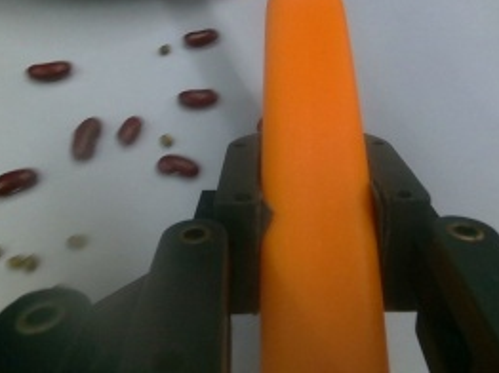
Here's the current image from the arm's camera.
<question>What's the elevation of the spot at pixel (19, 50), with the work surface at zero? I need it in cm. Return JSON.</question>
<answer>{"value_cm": 0.0}</answer>
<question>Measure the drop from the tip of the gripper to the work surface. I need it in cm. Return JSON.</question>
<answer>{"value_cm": 4.2}</answer>
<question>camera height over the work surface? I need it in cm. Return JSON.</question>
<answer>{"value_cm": 13.9}</answer>
